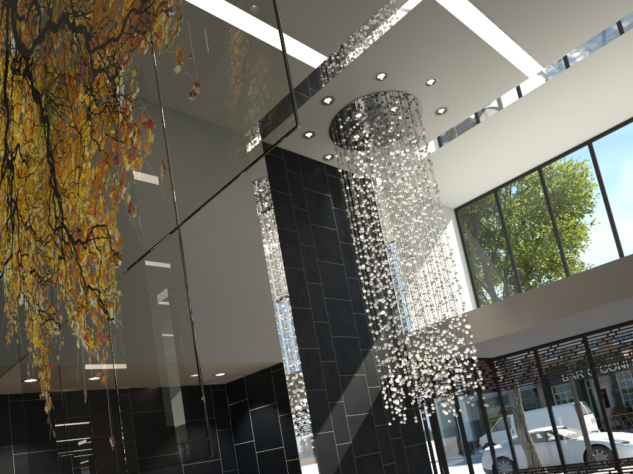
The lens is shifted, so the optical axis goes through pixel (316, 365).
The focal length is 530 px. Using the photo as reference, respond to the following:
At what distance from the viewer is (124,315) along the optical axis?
1526mm

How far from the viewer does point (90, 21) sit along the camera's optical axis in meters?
1.67

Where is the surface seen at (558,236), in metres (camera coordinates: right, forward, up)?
(4.23, 9.32, 2.25)

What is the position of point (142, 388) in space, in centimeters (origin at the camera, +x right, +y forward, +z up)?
(-47, 145, -6)

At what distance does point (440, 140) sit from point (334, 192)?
1806 millimetres

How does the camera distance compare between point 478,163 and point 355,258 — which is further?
point 478,163

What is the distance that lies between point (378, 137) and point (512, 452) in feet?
20.2

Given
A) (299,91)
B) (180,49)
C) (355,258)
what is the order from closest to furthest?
(180,49)
(299,91)
(355,258)

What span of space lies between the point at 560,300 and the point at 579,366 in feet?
8.18

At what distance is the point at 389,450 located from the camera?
300 inches

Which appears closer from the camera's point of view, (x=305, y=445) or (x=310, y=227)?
(x=305, y=445)

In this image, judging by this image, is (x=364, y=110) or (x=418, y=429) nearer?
(x=364, y=110)

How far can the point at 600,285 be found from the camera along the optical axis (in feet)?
22.0

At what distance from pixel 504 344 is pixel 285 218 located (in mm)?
4051

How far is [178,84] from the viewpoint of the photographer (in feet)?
4.25

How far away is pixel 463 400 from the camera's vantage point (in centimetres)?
928

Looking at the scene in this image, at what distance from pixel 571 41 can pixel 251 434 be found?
6.30 metres

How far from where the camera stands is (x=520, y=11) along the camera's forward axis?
5.84m

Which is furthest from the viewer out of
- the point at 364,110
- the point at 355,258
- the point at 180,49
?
the point at 355,258

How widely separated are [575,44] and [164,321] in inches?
290

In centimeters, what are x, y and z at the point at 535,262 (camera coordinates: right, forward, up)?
(396, 963, 185)

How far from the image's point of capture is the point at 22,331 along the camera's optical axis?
2217 mm

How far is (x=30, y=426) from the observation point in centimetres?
216
